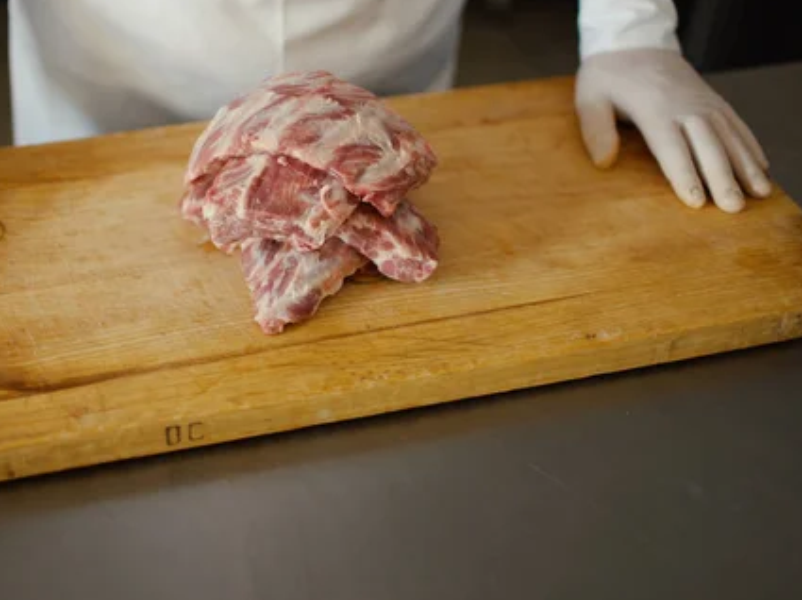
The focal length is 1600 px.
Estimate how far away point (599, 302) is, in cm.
116.4
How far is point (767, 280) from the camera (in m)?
1.19
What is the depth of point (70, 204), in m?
1.25
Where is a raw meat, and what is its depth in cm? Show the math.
Position in the image: (310, 193)
Opposite edges: (200, 138), (436, 255)
Size in pixels = √((436 - 200)² + (255 - 138)²) = 263 px
Actual size ≈ 19.1 cm
Distance from the camera = focal length × actual size / size in pixels = 1600 × 19.1 / 263 = 116.2 cm
